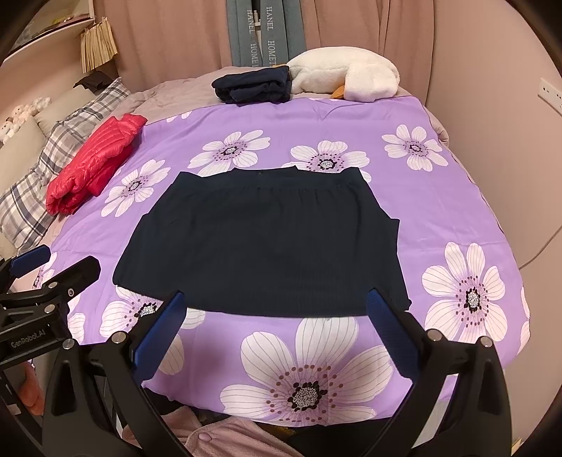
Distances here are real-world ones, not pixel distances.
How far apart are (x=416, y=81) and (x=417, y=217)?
53.53 inches

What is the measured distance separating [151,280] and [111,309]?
0.403ft

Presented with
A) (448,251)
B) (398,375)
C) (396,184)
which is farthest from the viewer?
(396,184)

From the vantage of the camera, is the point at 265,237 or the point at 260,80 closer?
the point at 265,237

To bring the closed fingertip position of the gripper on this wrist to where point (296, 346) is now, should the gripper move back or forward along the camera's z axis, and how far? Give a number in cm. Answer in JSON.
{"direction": "forward", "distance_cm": 14.1}

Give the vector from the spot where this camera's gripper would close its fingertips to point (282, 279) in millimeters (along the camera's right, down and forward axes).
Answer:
(6, 43, 201)

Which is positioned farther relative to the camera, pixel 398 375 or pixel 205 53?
pixel 205 53

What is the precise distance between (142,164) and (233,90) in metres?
0.432

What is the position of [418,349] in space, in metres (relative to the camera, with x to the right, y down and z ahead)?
(0.053, 0.046, 0.059)

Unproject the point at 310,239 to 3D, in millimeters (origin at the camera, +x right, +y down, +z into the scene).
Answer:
(55, 20, 373)

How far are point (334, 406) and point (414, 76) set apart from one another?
1.741 m

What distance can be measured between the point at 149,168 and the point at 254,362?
2.229 feet

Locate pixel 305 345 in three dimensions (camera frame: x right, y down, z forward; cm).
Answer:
(3.8, 16.5, 27.0)

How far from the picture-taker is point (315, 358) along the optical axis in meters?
0.256

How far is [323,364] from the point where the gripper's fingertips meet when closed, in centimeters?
20.0

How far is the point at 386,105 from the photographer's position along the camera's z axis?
0.649 m

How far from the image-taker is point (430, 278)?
306mm

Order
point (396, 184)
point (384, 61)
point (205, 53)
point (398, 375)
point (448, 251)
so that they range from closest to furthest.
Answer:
point (398, 375), point (448, 251), point (396, 184), point (384, 61), point (205, 53)

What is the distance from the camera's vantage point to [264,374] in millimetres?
248

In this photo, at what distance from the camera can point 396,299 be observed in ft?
0.893

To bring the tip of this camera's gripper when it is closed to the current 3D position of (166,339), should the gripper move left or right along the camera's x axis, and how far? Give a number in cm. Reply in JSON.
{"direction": "left", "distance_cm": 5.4}

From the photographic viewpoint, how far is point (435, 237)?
1.169ft

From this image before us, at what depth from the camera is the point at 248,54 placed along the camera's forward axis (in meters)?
1.045

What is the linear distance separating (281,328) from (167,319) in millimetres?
234

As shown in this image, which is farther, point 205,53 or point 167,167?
point 205,53

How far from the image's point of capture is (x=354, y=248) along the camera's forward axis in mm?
350

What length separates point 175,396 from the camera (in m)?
0.227
